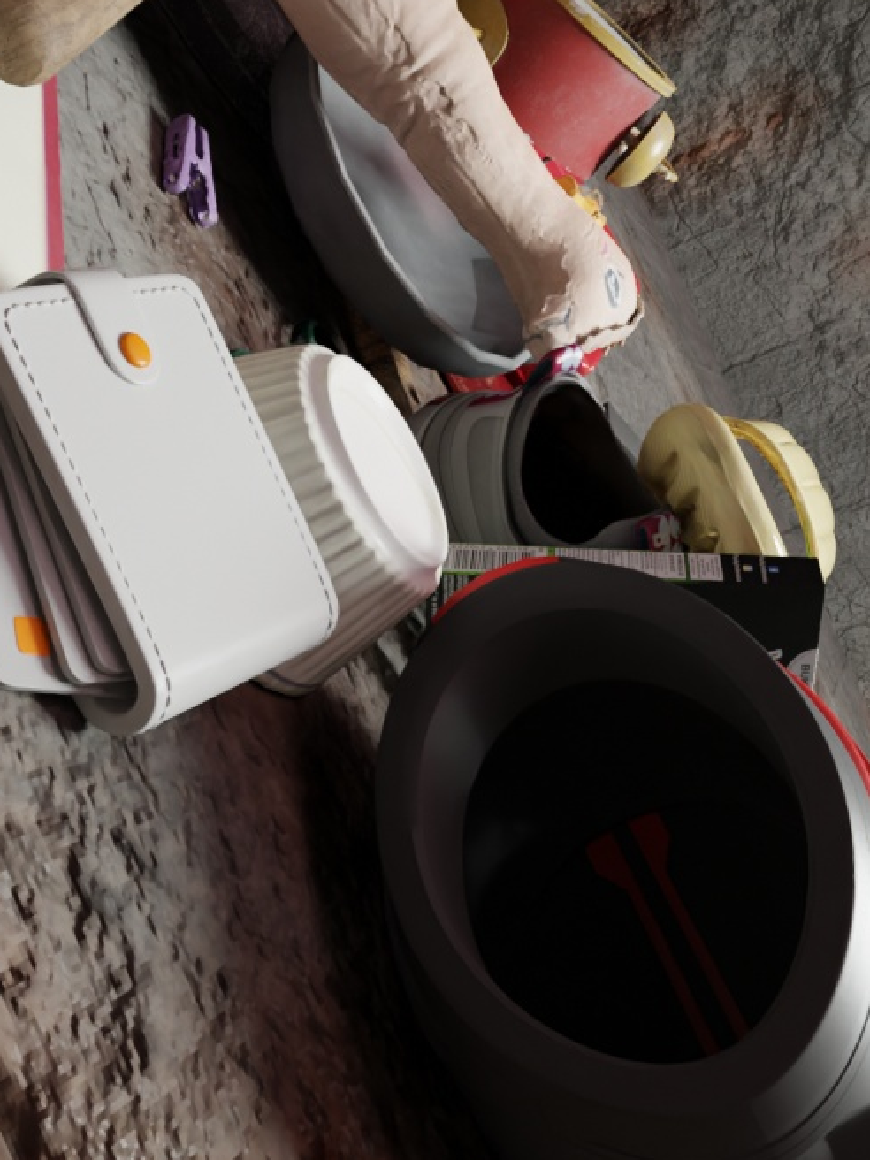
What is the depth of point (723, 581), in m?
0.61
